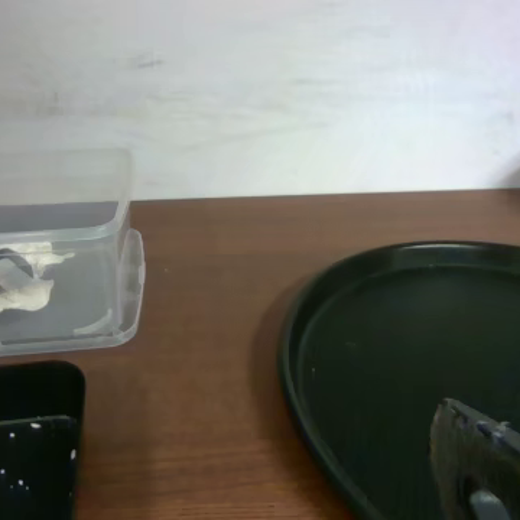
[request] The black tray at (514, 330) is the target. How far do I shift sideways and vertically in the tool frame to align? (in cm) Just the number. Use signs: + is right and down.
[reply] [+24.9, +14.3]
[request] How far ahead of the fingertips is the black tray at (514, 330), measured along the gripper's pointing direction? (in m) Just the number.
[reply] 0.244
